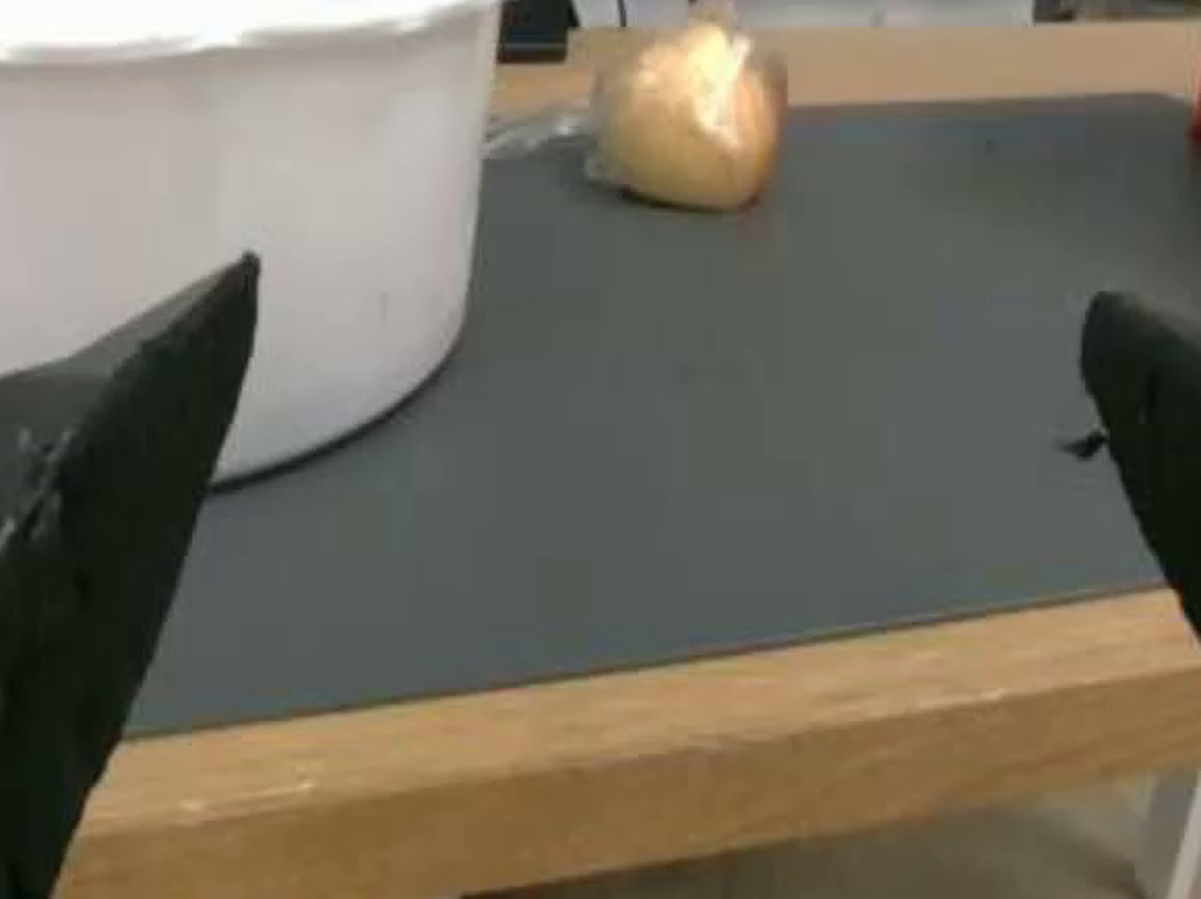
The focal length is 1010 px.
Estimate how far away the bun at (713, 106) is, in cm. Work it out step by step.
Actual size ≈ 8.1 cm
Endpoints: (596, 87), (781, 118)
Size in pixels = √((781 - 596)² + (118 - 87)²) = 188 px
Distance from the camera = focal length × actual size / size in pixels = 1010 × 8.1 / 188 = 43.5 cm
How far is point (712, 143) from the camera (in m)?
0.42
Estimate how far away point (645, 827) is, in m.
0.21
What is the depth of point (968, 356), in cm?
33.0
